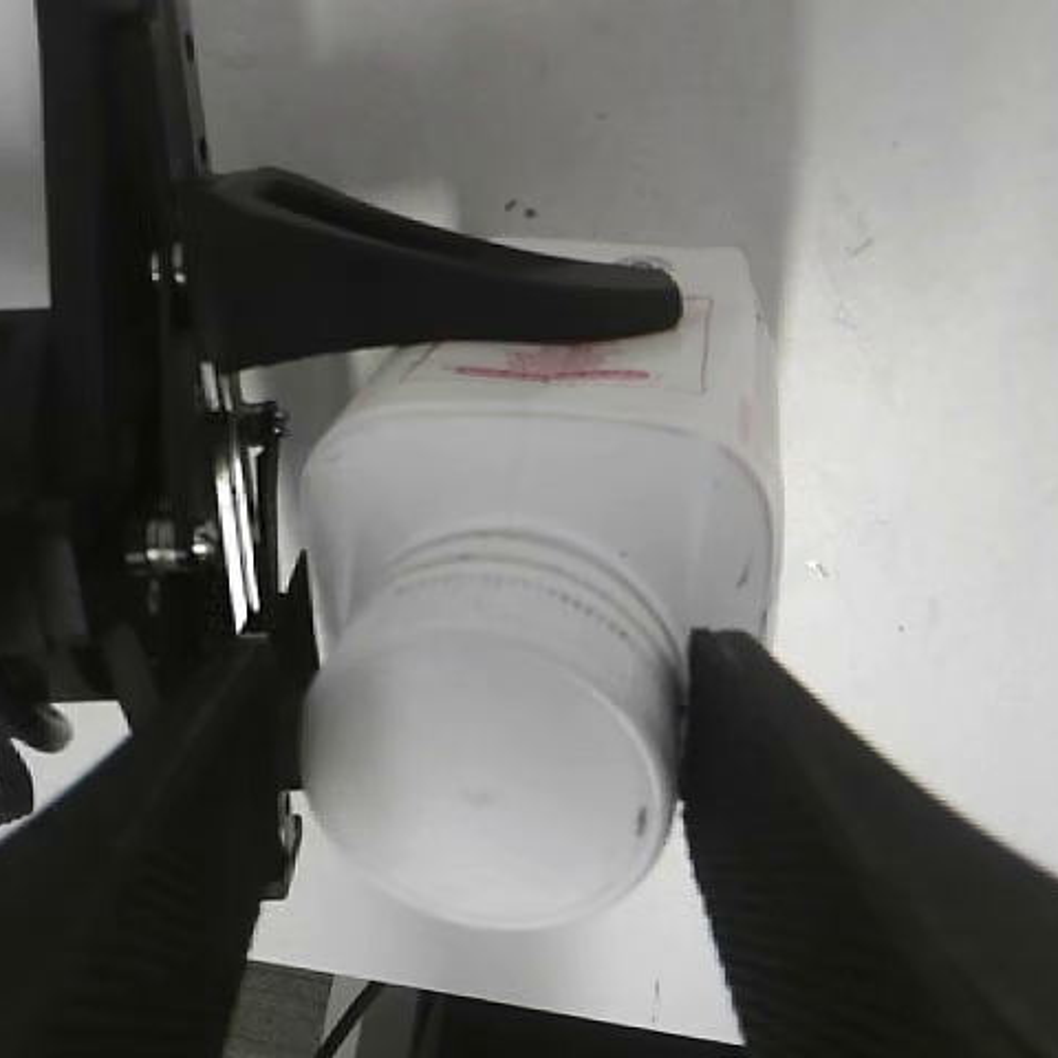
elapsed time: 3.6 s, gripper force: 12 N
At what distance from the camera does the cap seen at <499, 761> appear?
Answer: 10.9 cm
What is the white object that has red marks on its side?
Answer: It is a plastic bottle.
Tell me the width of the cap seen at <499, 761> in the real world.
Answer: 3.8 cm
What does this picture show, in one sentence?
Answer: Black robotic grippers are holding a white plastic bottle with a round screw cap above a pale surface.
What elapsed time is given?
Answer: 3.6 s
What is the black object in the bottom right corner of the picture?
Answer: A gripper finger
